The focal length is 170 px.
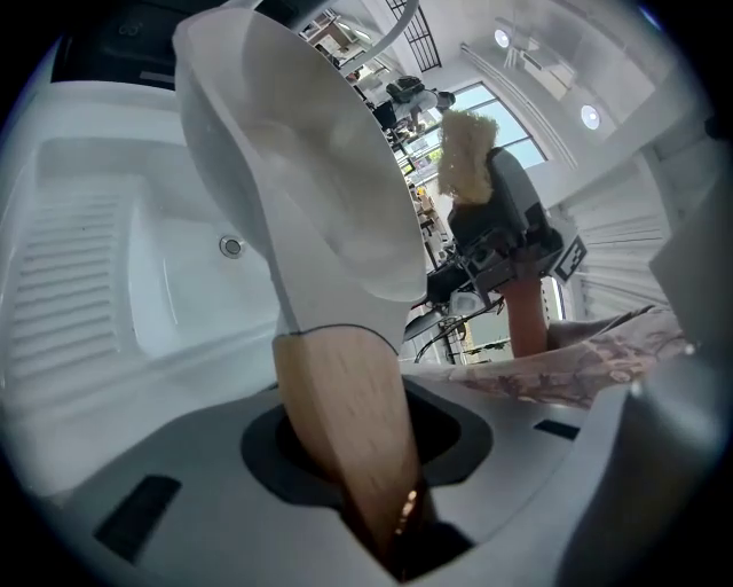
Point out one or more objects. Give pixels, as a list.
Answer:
- cream pan (310, 184)

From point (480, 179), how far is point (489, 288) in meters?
0.127

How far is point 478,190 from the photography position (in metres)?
0.129

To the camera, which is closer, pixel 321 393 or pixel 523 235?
pixel 321 393

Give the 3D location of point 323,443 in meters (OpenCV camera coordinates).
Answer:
(-0.015, 0.053, 0.049)

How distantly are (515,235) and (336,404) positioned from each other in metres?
0.214

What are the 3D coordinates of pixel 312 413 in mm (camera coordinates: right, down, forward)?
(-19, 41, 50)

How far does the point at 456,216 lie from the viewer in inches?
7.30

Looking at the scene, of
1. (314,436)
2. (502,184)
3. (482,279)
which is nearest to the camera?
(314,436)

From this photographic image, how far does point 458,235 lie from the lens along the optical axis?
7.94 inches

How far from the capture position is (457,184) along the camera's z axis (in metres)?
0.132

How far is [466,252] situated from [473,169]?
11.1cm

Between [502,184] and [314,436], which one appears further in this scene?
[502,184]

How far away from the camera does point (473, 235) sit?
0.184 meters

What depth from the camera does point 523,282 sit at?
0.582ft

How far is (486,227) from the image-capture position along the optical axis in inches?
6.49

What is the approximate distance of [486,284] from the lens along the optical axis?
0.609 feet

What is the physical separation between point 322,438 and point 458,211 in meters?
0.230
